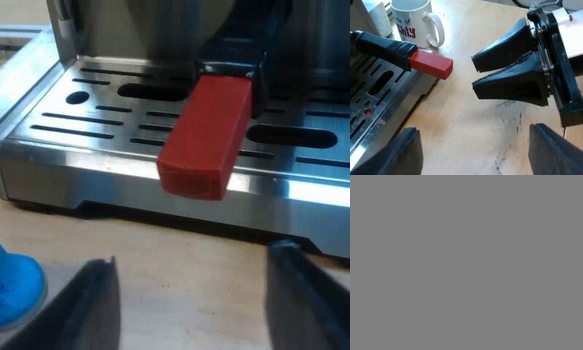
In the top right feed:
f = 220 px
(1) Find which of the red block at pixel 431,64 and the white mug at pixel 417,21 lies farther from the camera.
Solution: That would be the white mug.
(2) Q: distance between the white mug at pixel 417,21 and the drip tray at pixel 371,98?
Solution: Around 19.1 centimetres.
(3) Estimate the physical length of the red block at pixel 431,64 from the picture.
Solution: That's around 4.9 centimetres.
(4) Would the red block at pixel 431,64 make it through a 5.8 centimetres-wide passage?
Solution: yes
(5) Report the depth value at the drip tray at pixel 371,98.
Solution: Somewhere near 33.7 centimetres.
